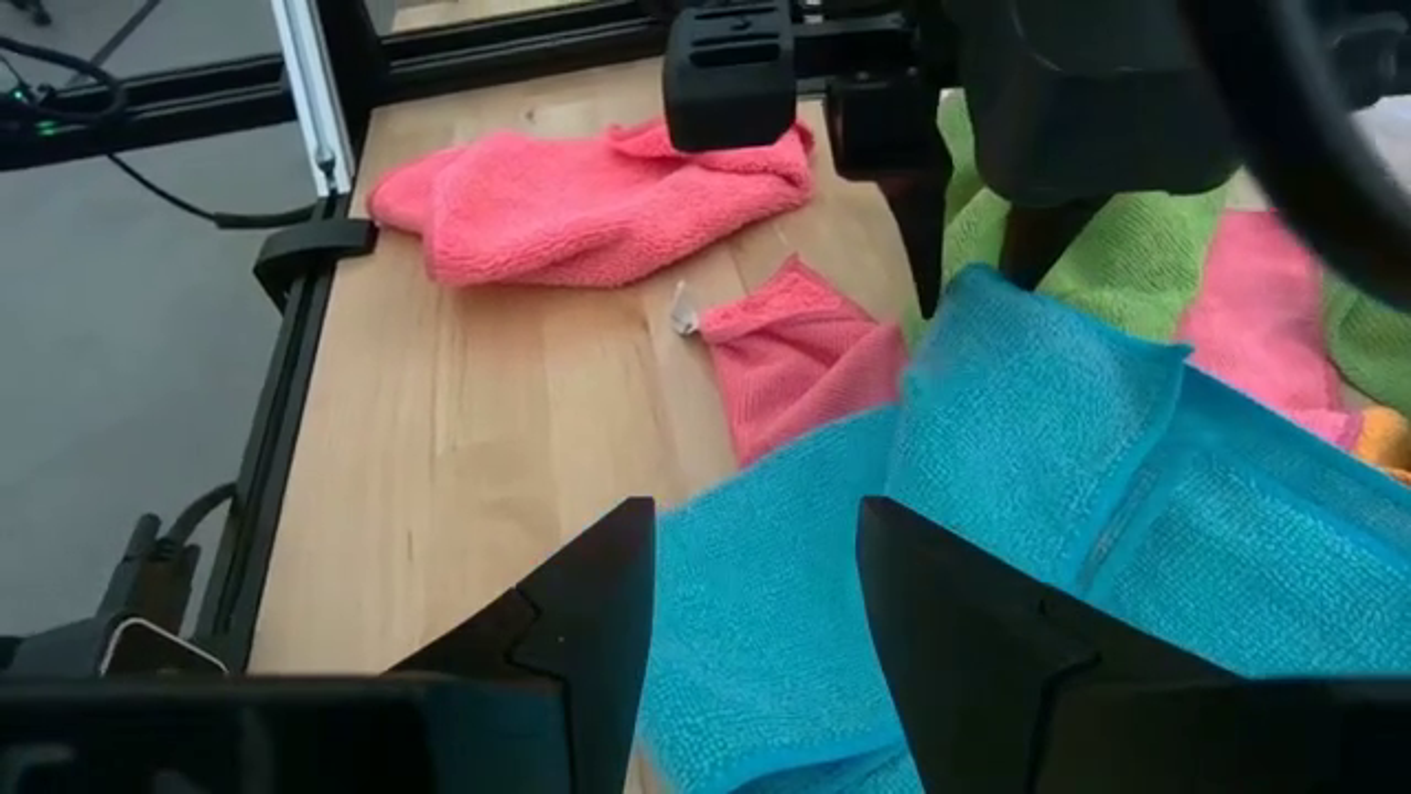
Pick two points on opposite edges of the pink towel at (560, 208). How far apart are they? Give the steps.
True size ≈ 22.4 cm
Endpoints: (376, 220), (810, 192)
Size in pixels = sqrt((810 - 376)^2 + (220 - 192)^2) = 435 px
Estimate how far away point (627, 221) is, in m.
0.325
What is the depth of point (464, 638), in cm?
6.4
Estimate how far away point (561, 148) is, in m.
0.385
